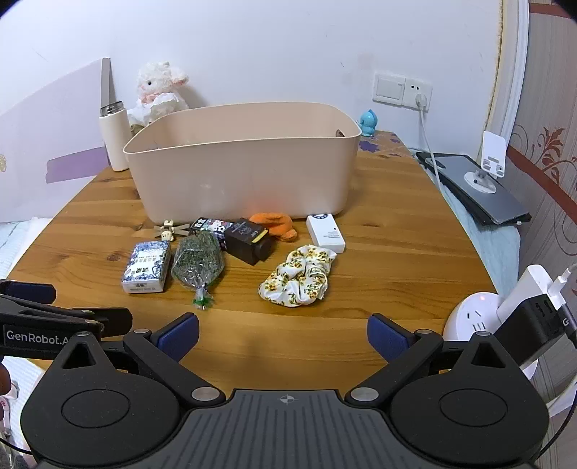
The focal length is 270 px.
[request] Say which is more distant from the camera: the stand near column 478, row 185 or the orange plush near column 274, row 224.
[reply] stand
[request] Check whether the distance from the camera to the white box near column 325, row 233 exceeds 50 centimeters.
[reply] no
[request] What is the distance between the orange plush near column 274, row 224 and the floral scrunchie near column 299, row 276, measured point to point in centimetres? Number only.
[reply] 7.4
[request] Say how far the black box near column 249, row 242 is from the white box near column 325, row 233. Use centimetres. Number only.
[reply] 9.2
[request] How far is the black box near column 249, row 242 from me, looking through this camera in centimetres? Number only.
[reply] 27.5
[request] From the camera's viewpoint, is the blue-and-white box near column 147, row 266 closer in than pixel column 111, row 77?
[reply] yes
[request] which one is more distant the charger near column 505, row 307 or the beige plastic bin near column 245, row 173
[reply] beige plastic bin
